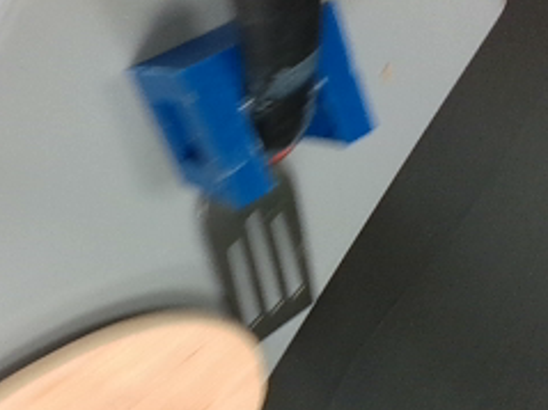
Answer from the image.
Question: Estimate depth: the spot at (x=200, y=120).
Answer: 178 mm

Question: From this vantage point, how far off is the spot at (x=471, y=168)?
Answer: 461 mm

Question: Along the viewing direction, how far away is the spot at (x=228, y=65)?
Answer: 177 mm

